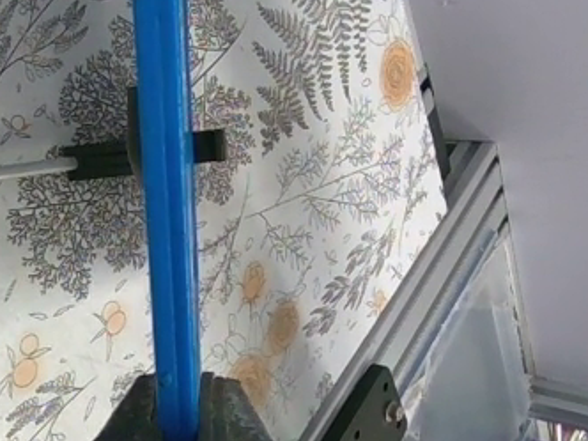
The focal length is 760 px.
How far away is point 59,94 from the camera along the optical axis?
27.8 cm

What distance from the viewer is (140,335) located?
0.32m

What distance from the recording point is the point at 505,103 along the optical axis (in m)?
0.59

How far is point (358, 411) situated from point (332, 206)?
13.0 cm

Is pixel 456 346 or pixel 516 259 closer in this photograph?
pixel 456 346

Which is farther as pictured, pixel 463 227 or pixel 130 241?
pixel 463 227

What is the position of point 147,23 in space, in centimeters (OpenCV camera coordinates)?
(-1.8, -2.3, 9.2)

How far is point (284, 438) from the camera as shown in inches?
16.72

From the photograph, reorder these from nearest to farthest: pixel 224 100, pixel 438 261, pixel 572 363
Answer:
pixel 224 100 < pixel 438 261 < pixel 572 363

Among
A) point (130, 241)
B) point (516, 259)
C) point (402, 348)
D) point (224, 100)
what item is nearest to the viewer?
point (130, 241)

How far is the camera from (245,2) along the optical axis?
36.1 cm

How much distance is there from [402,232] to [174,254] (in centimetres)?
42.5

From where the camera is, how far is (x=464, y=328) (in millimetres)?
608

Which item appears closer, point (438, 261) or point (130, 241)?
point (130, 241)

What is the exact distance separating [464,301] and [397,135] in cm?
16.9

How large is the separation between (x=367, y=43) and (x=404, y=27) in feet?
0.14

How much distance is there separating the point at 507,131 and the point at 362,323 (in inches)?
8.59

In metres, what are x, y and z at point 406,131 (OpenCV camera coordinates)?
(0.070, -0.055, 0.504)

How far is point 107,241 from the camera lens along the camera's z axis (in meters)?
0.30

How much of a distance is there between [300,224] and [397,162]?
110mm

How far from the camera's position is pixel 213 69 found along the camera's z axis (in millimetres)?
347

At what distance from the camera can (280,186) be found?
1.308 feet

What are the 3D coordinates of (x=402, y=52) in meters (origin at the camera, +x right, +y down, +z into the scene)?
(0.065, -0.102, 0.489)
